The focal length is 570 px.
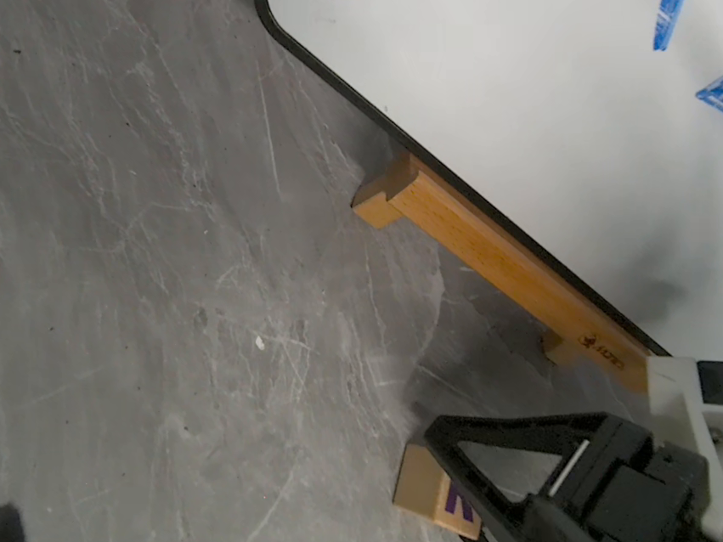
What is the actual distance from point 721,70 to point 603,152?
4.9 cm

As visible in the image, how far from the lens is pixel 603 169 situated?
0.265 metres

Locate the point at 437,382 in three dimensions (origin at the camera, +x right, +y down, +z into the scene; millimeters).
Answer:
(38, 55, 322)

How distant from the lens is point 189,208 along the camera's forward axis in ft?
0.810

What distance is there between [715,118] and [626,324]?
0.124 m

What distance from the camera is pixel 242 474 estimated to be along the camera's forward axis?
0.251 meters

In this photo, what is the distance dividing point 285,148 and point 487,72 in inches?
4.02

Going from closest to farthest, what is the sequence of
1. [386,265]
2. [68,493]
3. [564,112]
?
[68,493]
[564,112]
[386,265]

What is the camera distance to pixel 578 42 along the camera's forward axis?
0.733ft

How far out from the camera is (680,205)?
0.278m

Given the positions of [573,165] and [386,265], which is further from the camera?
[386,265]

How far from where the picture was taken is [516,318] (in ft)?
1.199

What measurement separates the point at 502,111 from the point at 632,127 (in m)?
0.053

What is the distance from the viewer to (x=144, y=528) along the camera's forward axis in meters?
0.224

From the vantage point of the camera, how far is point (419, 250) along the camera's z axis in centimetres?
32.6

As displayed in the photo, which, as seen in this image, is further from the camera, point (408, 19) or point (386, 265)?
point (386, 265)

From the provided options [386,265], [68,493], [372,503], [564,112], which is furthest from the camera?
[386,265]

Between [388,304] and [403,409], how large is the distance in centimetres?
5.0

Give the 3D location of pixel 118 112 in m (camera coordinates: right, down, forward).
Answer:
(-0.106, -0.065, 0.231)

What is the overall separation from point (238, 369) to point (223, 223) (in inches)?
2.44

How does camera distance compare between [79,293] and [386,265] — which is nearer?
[79,293]

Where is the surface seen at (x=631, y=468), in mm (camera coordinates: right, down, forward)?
(89, 61, 215)

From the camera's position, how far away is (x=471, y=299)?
34.5 centimetres
